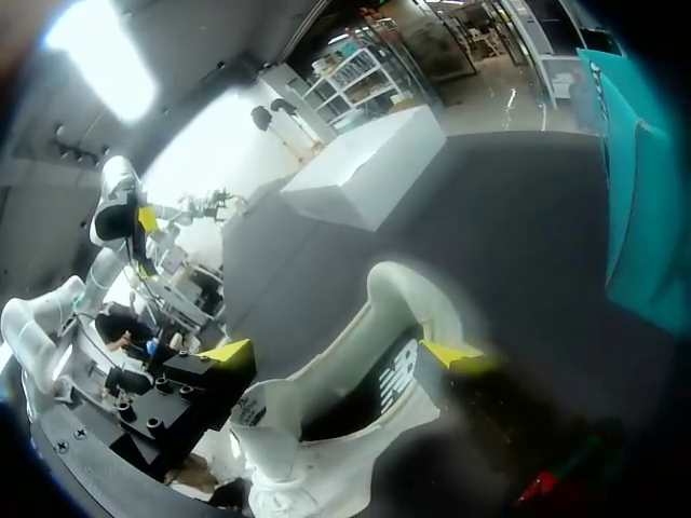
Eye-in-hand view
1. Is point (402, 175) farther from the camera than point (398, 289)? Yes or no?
Yes.
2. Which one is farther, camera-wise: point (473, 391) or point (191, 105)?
Point (191, 105).
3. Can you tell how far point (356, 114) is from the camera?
About 3138 millimeters.
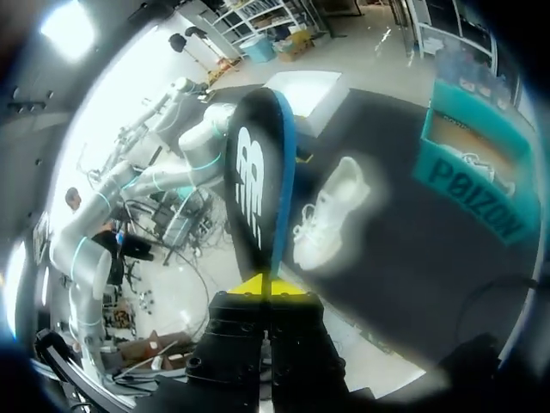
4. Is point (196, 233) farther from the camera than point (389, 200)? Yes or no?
Yes.
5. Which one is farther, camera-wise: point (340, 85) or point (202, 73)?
Point (202, 73).
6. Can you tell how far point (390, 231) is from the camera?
About 370 millimeters.
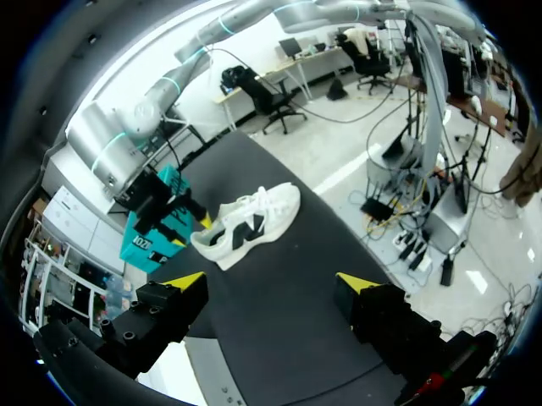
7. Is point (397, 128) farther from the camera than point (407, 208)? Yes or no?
Yes.
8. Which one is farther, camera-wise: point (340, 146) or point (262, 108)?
Point (262, 108).
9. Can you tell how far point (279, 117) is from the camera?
About 2254 millimeters.
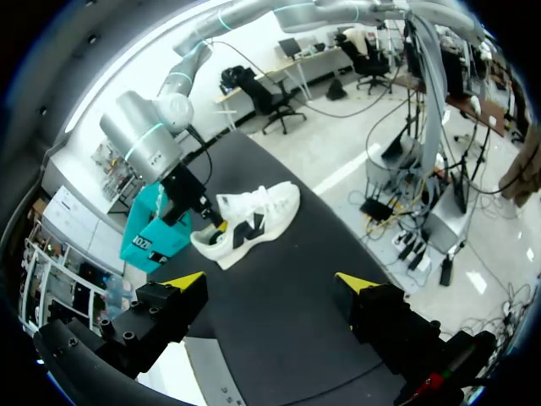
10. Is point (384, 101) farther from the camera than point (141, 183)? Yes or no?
No.
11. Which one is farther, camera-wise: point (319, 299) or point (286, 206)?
Point (286, 206).
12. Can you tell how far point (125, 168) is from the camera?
About 2411 millimeters.
